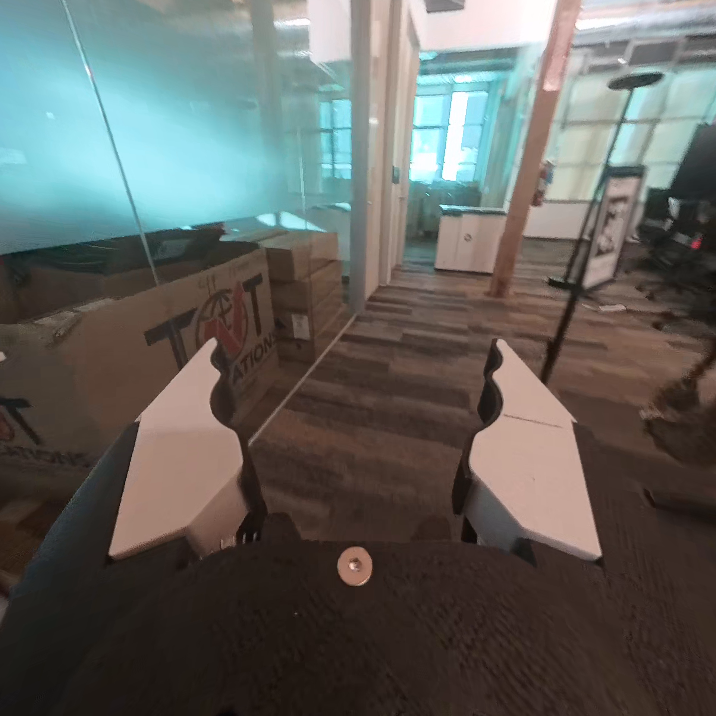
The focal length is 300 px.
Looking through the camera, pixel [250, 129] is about 1.100 meters away.
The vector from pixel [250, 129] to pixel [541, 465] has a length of 1.412 meters.
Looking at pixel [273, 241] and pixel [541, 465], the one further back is pixel [273, 241].
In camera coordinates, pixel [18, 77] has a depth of 0.522 meters.
